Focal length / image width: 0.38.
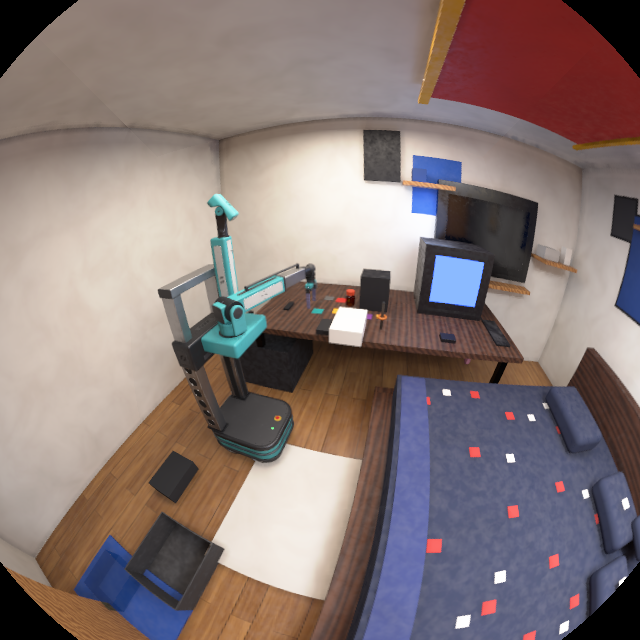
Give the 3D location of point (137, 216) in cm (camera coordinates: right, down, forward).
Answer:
(-155.6, -88.2, 151.4)

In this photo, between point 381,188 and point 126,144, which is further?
point 381,188

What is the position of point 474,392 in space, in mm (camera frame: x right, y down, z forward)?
(1122, 527, 1453)

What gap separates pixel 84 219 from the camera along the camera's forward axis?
40.75 inches

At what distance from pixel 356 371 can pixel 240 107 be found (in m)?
2.77

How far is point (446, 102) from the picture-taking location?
1131 millimetres

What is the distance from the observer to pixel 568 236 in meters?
1.57

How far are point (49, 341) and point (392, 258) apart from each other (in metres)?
3.10

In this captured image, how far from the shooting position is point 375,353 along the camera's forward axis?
275.9cm

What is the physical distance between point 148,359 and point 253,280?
1.61 metres

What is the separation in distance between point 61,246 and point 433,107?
117.84 inches

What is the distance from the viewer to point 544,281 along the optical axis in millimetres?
1910

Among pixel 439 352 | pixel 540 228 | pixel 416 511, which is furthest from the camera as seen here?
pixel 540 228

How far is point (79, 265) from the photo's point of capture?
108.4cm

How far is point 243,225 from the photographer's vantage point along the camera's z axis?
265.6 cm

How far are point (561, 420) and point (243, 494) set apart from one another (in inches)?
88.91

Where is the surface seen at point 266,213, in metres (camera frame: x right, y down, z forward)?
(-0.607, -1.209, 2.517)

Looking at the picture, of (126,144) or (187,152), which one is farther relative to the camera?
(187,152)

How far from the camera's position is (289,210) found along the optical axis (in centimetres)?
243.8

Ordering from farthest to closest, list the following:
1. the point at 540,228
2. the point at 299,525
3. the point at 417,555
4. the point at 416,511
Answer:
the point at 540,228 > the point at 299,525 > the point at 416,511 > the point at 417,555

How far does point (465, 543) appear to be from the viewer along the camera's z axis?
1.974ft

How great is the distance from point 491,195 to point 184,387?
3685 millimetres

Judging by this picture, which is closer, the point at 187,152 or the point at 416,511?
the point at 416,511
